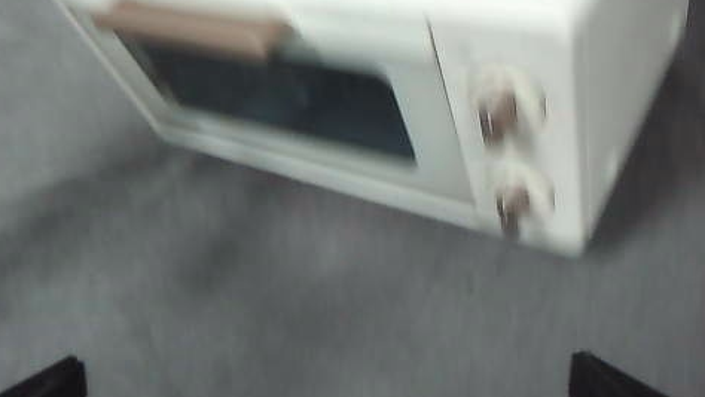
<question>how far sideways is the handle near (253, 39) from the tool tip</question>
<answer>Approximately 37 mm left.</answer>
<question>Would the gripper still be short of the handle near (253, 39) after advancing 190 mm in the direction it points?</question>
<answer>Yep</answer>
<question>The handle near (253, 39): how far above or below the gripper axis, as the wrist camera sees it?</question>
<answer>That's 32 mm up, gripper frame.</answer>
